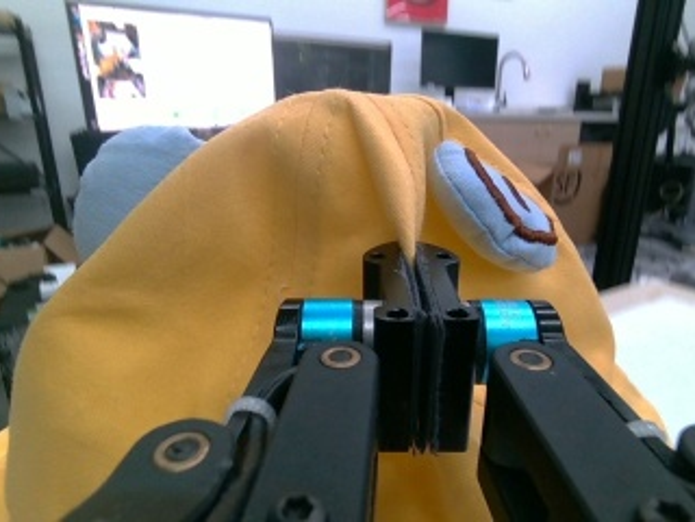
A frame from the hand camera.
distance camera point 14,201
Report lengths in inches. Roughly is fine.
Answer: approx. 101 inches
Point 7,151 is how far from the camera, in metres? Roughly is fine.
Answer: approx. 2.57 metres
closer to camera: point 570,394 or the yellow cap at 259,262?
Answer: point 570,394
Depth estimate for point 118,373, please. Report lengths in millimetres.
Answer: approx. 113 millimetres
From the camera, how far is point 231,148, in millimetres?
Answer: approx. 123 millimetres
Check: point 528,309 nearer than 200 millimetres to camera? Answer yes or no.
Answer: yes
